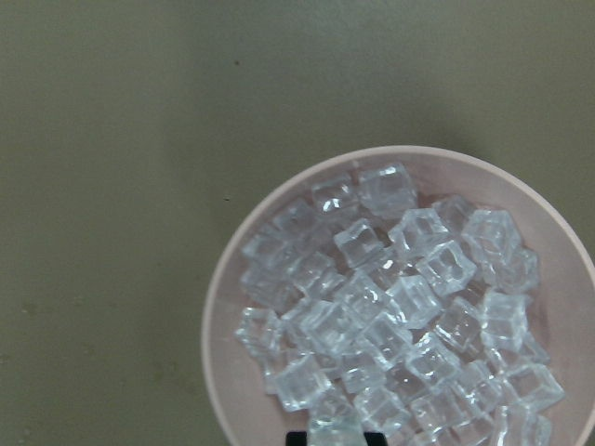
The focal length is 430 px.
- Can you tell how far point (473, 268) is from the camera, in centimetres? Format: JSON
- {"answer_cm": 25.0}
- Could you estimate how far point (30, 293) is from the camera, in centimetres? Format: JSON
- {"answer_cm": 32.5}
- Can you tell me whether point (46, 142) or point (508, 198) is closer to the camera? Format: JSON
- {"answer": "point (508, 198)"}
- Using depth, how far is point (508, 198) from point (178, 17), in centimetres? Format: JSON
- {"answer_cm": 24.9}
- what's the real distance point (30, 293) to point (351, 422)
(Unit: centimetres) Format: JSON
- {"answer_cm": 28.1}
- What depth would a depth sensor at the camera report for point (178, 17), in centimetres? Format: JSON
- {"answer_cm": 30.5}
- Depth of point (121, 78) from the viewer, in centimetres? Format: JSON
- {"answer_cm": 31.0}
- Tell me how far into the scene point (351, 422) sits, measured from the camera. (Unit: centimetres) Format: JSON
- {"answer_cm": 15.5}
